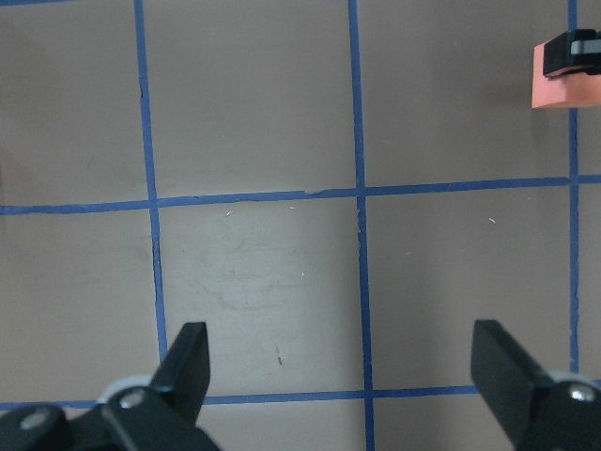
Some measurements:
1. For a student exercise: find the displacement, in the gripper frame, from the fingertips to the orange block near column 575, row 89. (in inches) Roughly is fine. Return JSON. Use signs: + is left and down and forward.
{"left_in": -9, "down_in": -4, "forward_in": 12}
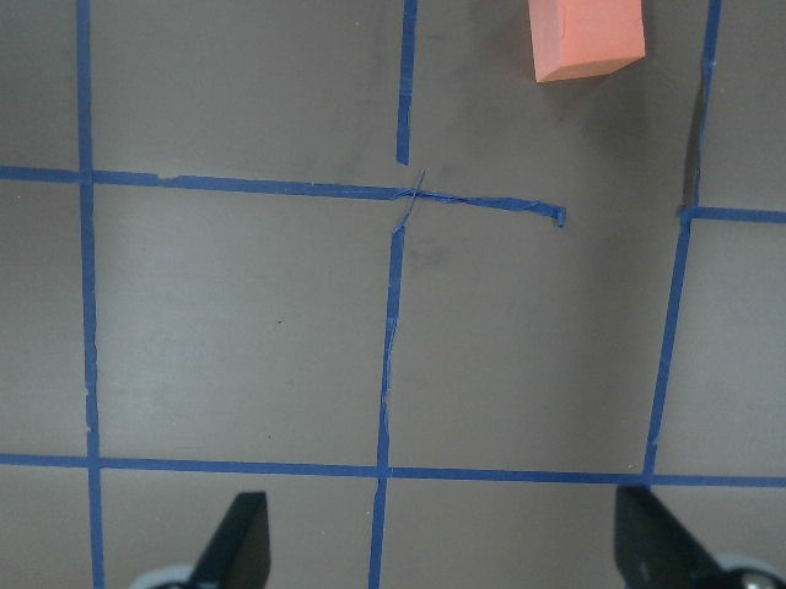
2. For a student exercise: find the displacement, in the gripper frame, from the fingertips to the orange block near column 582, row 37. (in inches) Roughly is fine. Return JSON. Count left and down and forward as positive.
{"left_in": -4, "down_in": -8, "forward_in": 10}
